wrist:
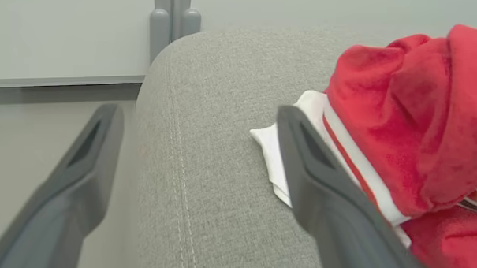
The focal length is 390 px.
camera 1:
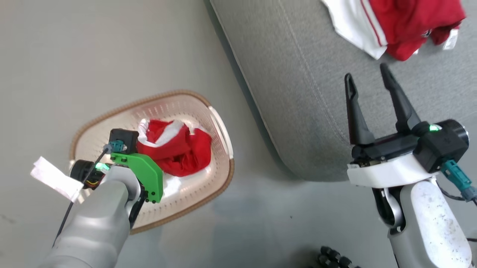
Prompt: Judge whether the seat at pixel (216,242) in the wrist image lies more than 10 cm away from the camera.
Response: Yes.

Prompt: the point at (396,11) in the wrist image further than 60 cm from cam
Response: Yes.

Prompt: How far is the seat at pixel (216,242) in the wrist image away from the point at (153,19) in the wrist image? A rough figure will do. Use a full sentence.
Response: The distance of the seat at pixel (216,242) in the wrist image from the point at (153,19) in the wrist image is about 60 cm.

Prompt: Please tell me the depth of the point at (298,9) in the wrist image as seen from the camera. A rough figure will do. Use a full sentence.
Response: The range from the camera to the point at (298,9) in the wrist image is 82 cm.

